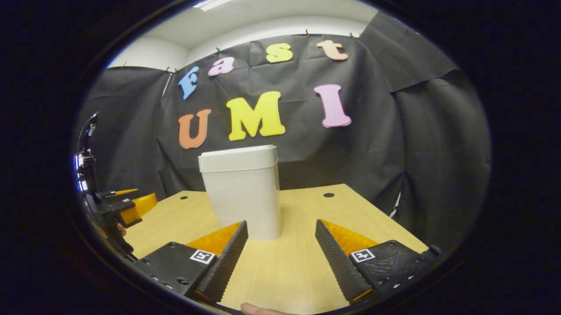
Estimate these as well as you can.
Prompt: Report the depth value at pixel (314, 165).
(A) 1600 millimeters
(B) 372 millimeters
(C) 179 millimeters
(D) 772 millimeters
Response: D

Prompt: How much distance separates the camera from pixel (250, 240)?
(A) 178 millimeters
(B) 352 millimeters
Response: B

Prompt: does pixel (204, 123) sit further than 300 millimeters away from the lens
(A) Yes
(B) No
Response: A

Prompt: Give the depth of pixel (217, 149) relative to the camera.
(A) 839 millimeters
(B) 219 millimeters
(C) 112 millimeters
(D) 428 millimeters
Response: A

